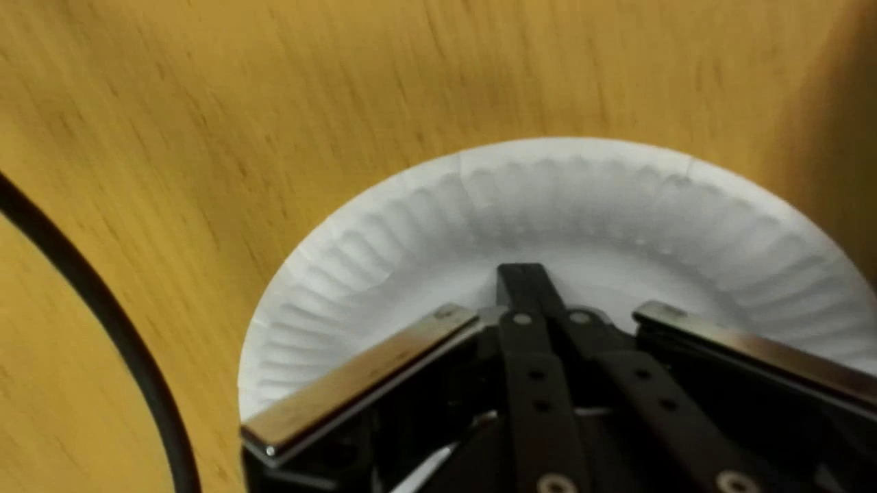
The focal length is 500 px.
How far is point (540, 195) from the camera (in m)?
0.15
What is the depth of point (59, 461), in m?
0.24
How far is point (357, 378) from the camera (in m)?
0.10
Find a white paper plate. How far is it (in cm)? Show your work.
Position in the image: (647, 226)
Edge pixels: (267, 287), (835, 246)
Apparent size = sqrt((835 - 267)**2 + (287 - 246)**2) = 569 px
Real size ~ 17.6 cm
Depth = focal length * real size / apparent size = 500 * 17.6 / 569 = 15.5 cm
